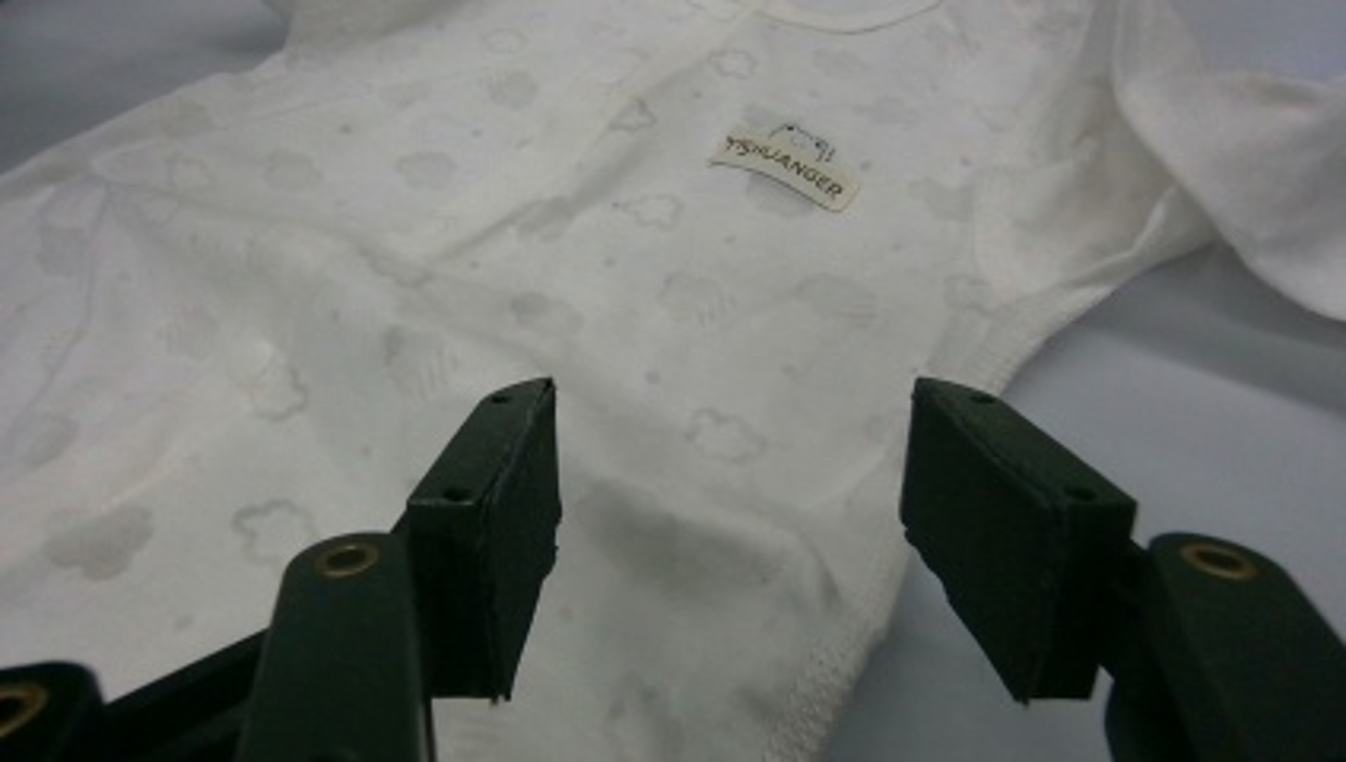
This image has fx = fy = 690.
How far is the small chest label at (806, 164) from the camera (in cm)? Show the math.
Physical size ≈ 4.0 cm
Opposite edges: (728, 133), (855, 184)
Size in the image = √((855 - 728)² + (184 - 133)²) = 137 px
Distance from the camera = focal length · physical size / size in the image = 690 · 4.0 / 137 = 20.1 cm
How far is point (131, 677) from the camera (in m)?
0.124
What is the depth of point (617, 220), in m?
0.184
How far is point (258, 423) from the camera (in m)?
0.153
